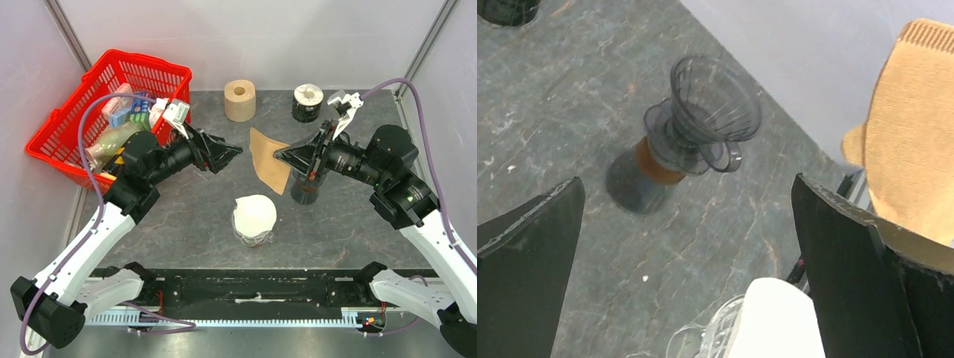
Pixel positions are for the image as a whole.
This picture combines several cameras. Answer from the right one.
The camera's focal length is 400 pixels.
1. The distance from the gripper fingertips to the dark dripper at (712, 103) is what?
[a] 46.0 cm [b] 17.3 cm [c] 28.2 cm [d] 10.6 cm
c
